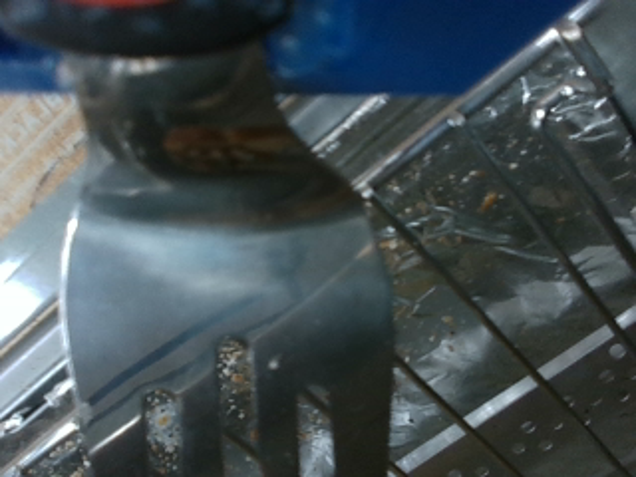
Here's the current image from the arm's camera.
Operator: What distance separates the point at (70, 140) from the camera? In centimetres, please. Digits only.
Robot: 16.3
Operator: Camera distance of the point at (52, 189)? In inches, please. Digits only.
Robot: 6.6
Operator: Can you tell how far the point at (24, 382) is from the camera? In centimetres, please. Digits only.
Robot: 17.1
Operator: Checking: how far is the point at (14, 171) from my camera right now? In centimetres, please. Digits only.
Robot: 16.6
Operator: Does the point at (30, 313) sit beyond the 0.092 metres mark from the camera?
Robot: yes
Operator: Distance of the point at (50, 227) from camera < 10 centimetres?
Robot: no
